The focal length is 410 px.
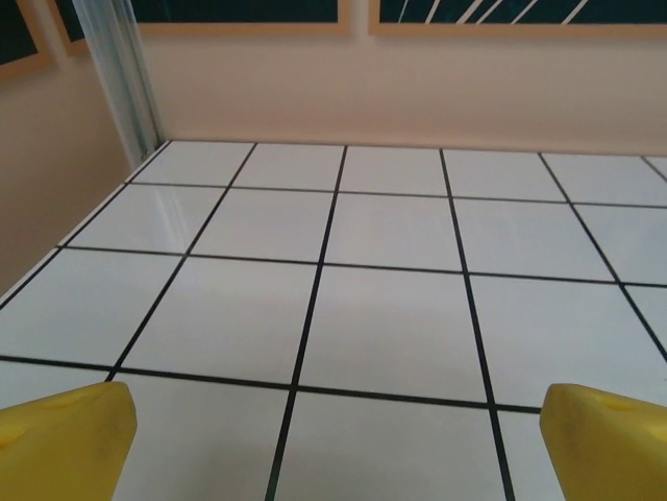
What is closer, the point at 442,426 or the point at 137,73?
the point at 442,426

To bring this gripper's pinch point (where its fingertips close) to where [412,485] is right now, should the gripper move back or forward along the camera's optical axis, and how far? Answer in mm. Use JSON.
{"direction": "forward", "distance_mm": 80}

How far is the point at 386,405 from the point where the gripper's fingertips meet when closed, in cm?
12.0

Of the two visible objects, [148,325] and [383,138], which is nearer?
[148,325]

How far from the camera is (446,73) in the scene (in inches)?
16.90

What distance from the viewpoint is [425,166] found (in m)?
0.404

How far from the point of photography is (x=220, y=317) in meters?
0.252

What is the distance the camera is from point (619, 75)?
40.9cm

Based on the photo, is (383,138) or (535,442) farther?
(383,138)

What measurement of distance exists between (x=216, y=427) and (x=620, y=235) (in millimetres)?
312

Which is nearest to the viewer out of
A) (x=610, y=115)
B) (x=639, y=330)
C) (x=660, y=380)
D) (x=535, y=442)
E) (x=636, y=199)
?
(x=535, y=442)

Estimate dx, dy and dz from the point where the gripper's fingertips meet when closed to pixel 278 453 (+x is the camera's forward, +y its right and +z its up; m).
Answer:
(0.092, -0.025, -0.057)

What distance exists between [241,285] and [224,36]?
0.991 ft

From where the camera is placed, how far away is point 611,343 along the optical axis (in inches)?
9.03

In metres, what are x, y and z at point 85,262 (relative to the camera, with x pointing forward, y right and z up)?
(0.296, -0.178, -0.007)

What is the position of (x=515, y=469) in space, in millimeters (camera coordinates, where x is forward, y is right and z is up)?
(178, 80, -94)

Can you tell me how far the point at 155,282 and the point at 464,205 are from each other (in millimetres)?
249

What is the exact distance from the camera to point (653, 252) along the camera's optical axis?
0.961ft

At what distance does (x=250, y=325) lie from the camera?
0.247 meters

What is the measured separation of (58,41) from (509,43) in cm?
43.1

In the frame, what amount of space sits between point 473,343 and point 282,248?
148mm

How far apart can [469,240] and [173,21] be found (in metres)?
0.378

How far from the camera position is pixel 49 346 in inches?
9.33

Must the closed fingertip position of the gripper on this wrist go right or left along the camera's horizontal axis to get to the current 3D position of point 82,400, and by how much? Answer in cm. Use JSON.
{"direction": "left", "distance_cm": 5.1}

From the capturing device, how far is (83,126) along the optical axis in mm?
414

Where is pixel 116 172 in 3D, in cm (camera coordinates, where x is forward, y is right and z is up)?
(45.7, -24.0, 8.9)

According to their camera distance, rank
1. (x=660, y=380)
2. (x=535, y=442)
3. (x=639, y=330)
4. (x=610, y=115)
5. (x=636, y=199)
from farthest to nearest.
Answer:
(x=610, y=115), (x=636, y=199), (x=639, y=330), (x=660, y=380), (x=535, y=442)
